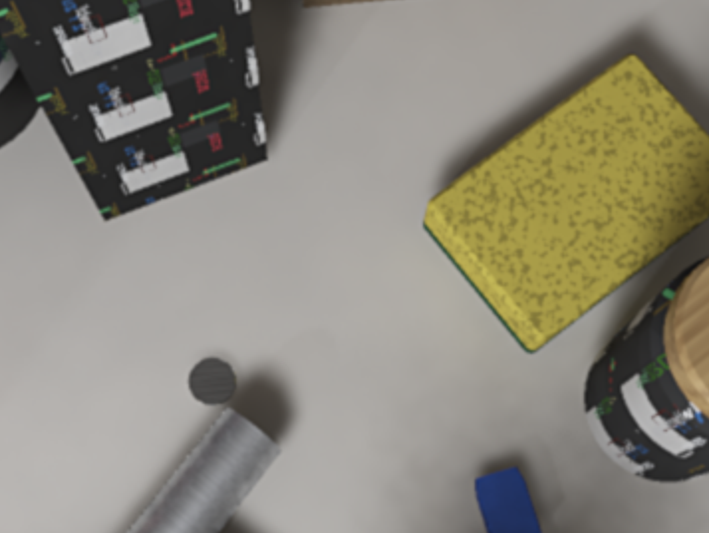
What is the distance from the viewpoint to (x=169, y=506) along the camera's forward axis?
1.454ft

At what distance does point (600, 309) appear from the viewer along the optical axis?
494 millimetres

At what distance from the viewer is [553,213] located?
18.71 inches

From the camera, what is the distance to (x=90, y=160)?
43.7 cm

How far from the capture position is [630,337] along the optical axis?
0.41 metres

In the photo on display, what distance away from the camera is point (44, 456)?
18.59 inches

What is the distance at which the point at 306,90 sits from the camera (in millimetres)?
517

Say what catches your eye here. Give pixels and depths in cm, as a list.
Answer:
- plug (509, 520): 46.0 cm
- sponge (580, 201): 47.7 cm
